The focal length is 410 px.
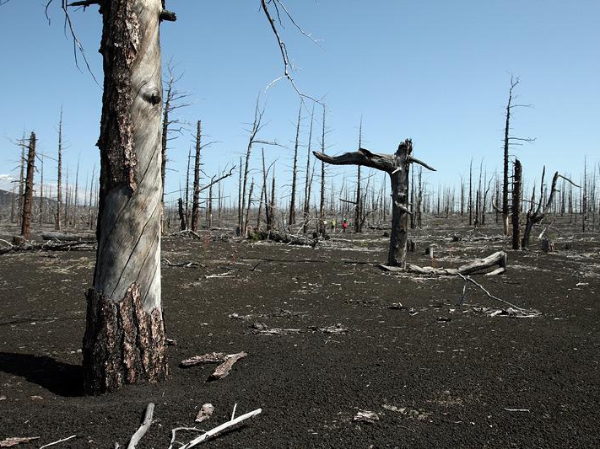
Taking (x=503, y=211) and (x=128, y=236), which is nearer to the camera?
(x=128, y=236)

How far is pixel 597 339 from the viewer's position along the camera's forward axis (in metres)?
4.48

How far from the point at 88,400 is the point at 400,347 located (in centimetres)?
282

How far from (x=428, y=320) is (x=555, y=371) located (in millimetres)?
1975

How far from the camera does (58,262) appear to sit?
1090 cm

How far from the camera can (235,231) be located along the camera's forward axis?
30.2 m

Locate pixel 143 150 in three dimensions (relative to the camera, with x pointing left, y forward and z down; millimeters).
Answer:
(1211, 3183, -574)

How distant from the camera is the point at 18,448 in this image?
2.22 meters

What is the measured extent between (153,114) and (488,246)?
18.5 m

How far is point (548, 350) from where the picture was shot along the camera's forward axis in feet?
13.2

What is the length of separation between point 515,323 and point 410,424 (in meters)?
3.36

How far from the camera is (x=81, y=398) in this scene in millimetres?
2866

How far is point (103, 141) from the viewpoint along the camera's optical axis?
3131 mm

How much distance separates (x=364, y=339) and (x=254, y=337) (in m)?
1.22

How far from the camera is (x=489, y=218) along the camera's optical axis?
168 feet

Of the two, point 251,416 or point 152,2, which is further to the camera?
point 152,2

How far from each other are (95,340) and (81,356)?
108cm

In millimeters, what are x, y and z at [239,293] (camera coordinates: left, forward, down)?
(1085, 7336, 1246)

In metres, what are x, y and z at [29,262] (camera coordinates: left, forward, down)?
(7.13, 10.94, 1.00)

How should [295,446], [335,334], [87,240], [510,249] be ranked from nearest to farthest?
[295,446]
[335,334]
[87,240]
[510,249]

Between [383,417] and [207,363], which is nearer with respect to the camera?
[383,417]

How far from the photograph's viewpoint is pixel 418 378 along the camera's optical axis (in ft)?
10.7

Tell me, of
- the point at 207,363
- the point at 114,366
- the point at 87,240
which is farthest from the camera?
the point at 87,240
